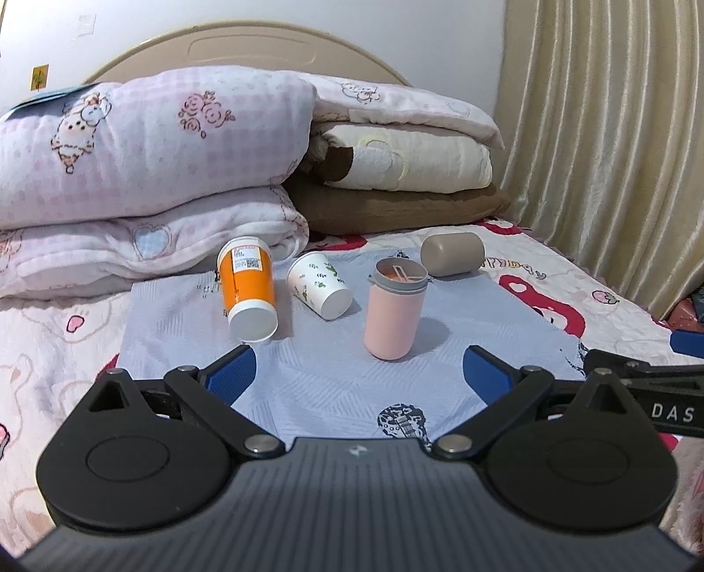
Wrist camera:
If a ripple spread out evenly in all directions from the camera, which object would it pass first, the orange cup seen at (247, 293) or the taupe cup seen at (452, 254)?
the orange cup

To separate the pink cup seen at (393, 310) from the orange cup seen at (247, 293) by inserting the gripper between them, on which side of the pink cup seen at (393, 310) does it enter in the image, right or left?
left

In a horizontally flipped copy of this photo, which side of the orange cup seen at (247, 293) would the pink cup seen at (393, 310) be on: left or right?
left

